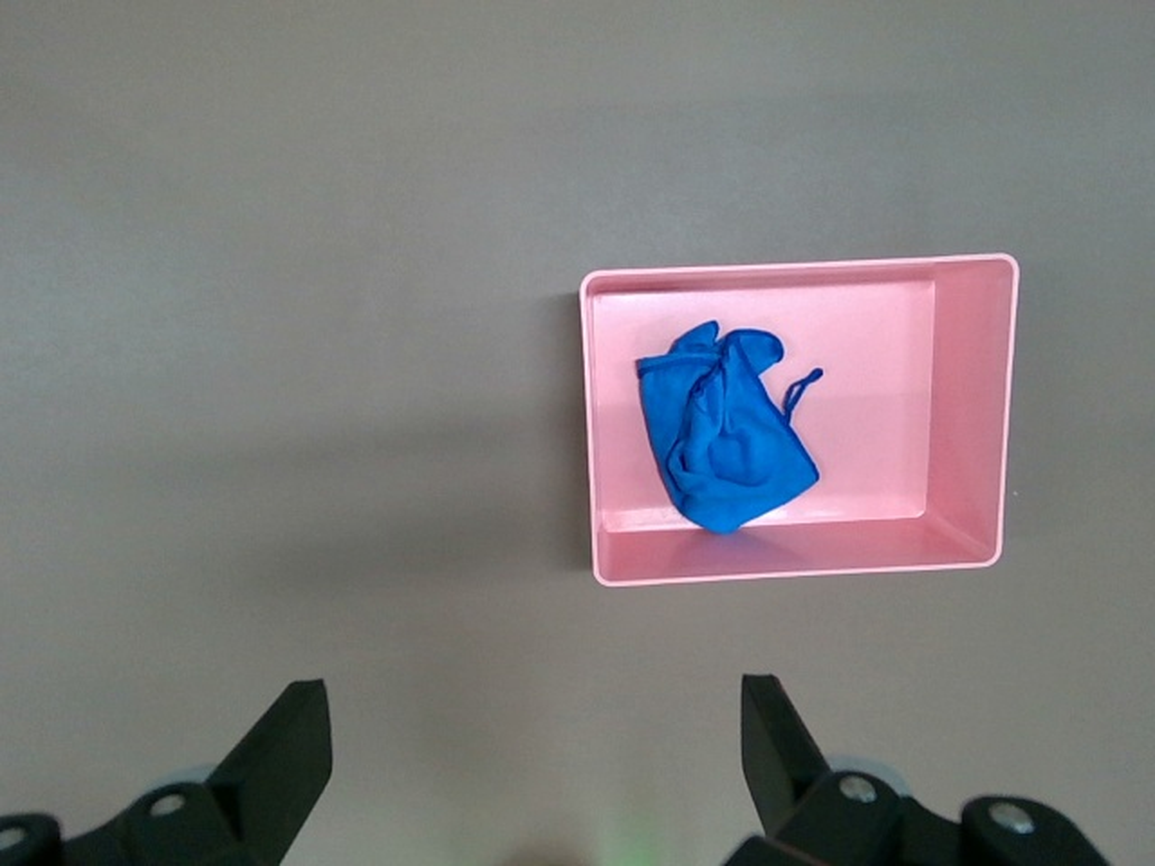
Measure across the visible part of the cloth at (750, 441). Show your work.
True span ≈ 16.6 cm
Edge pixels: (691, 331), (782, 501)
Apparent span = √((782 − 691)² + (501 − 331)²) = 193 px
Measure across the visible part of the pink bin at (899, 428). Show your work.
True span ≈ 33.0 cm
Edge pixels: (588, 429), (1007, 411)
Apparent span = √((1007 − 588)² + (429 − 411)²) = 419 px
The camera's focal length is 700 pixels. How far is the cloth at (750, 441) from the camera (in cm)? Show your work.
Distance = focal length × true span / apparent span = 700 × 16.6 / 193 = 60.2 cm
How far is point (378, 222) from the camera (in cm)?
58.6
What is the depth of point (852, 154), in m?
0.575
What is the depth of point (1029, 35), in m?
0.558
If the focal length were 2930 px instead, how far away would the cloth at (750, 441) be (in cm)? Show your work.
Distance = focal length × true span / apparent span = 2930 × 16.6 / 193 = 252.0 cm
